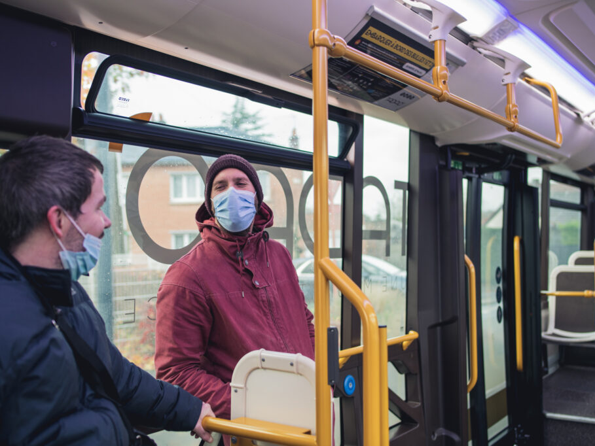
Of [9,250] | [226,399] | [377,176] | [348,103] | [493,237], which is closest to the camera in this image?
[9,250]

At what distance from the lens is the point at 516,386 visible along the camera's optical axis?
4.07m

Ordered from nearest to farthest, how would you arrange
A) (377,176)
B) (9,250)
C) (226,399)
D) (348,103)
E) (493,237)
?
(9,250) < (226,399) < (348,103) < (377,176) < (493,237)

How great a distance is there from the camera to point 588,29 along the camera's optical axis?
2.82m

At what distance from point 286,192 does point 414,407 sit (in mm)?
1561

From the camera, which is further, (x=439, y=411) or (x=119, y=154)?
(x=439, y=411)

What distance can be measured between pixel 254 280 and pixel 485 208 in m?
2.90

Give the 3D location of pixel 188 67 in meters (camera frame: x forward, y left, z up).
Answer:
(2.14, 0.46, 0.65)

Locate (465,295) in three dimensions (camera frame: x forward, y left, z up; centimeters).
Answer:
(333, -110, -48)

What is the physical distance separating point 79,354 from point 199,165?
1197 millimetres

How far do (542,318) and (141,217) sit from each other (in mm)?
5416

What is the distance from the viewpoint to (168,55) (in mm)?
2083

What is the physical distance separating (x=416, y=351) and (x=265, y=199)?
56.5 inches

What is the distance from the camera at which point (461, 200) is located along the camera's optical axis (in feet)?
10.9

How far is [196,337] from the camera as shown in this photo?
1.78 meters

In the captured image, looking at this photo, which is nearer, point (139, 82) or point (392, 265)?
point (139, 82)

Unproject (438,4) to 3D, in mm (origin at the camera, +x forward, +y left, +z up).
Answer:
(1866, -518, 803)

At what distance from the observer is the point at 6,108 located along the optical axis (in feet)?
4.62

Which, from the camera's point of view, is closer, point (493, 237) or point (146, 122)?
point (146, 122)

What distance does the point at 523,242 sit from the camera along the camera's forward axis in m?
4.25

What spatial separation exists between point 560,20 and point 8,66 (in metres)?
2.59

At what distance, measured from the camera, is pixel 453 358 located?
3.24 meters

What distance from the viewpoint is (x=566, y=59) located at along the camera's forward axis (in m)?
3.23
